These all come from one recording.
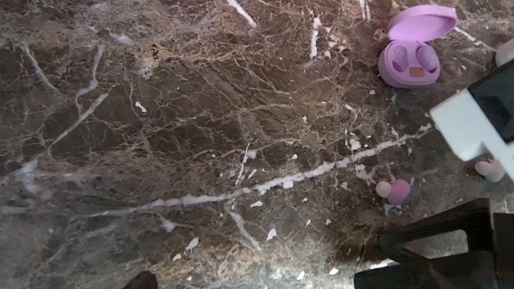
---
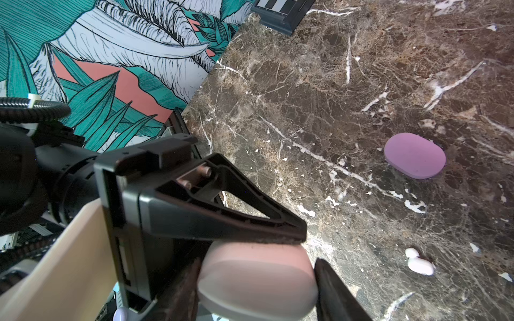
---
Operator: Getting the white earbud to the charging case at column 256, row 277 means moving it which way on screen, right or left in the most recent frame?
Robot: Left
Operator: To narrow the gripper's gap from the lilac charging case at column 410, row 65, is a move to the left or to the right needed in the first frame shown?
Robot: Right
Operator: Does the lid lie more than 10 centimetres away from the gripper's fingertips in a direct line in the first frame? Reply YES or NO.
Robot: YES
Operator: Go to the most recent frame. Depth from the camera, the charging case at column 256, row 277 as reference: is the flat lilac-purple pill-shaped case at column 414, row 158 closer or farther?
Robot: Farther
